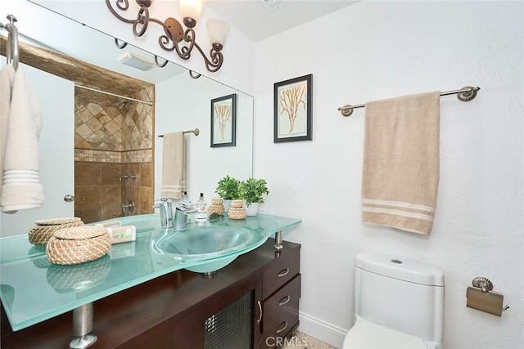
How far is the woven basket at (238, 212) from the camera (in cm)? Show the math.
Endpoints: (227, 213), (246, 213)
Real size ≈ 12.8 cm
Size in pixels = 246 - 227 = 19 px
Focal length ≈ 230 px
Distance = focal length * real size / size in pixels = 230 * 12.8 / 19 = 154.9 cm
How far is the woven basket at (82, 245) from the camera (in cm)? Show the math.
Endpoints: (45, 250), (112, 240)
Real size ≈ 22.4 cm
Size in pixels = sqrt((112 - 45)^2 + (250 - 240)^2) = 68 px
Distance = focal length * real size / size in pixels = 230 * 22.4 / 68 = 75.8 cm
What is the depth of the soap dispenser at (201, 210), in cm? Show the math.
Endpoints: (202, 192), (201, 224)
Real size ≈ 20.5 cm
Size in pixels = sqrt((202 - 201)^2 + (224 - 192)^2) = 32 px
Distance = focal length * real size / size in pixels = 230 * 20.5 / 32 = 147.3 cm
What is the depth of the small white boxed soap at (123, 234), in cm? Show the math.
Endpoints: (107, 231), (136, 227)
Real size ≈ 12.7 cm
Size in pixels = sqrt((136 - 107)^2 + (231 - 227)^2) = 29 px
Distance = focal length * real size / size in pixels = 230 * 12.7 / 29 = 100.7 cm
